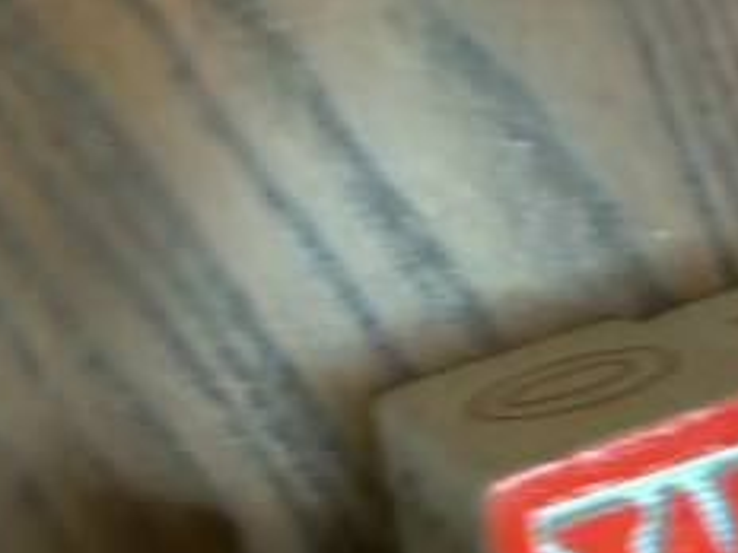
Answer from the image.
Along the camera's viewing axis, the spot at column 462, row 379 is 10.5 cm out.
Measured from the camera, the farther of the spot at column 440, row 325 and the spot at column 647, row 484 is the spot at column 440, row 325.
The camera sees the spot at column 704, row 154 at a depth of 11.5 cm.
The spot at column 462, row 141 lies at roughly 10.8 cm from the camera.
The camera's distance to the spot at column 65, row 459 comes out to 10.0 cm.
